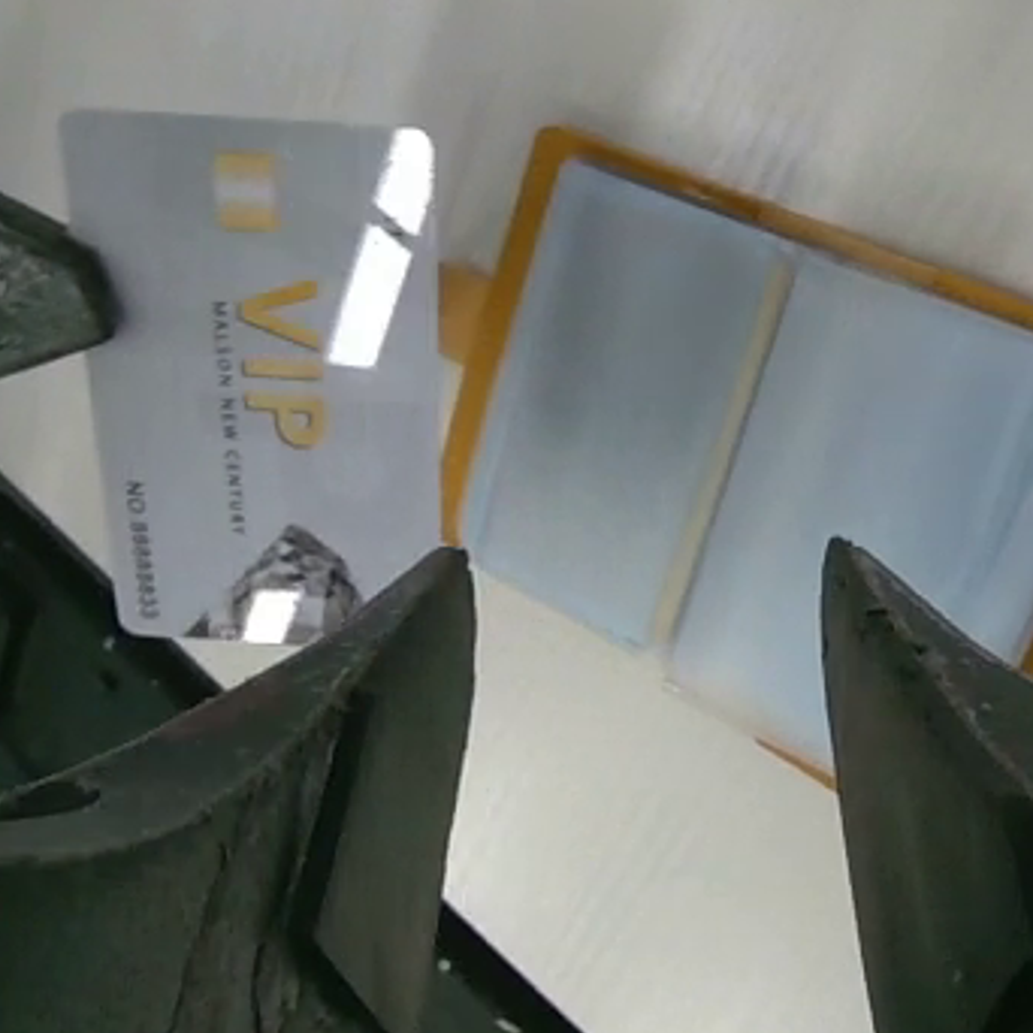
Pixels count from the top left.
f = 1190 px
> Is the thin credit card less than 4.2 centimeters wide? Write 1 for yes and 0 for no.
0
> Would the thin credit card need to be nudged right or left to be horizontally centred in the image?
right
